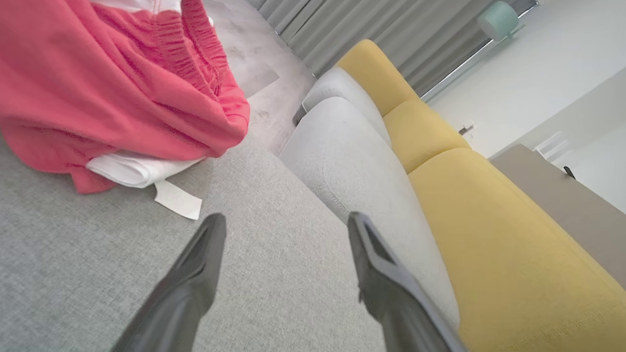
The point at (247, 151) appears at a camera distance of 0.368 m.
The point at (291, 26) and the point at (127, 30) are 3.642 m apart.
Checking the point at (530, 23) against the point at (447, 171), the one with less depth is the point at (447, 171).
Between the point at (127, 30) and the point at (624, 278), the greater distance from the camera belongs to the point at (624, 278).
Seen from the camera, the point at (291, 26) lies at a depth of 3.476 m.
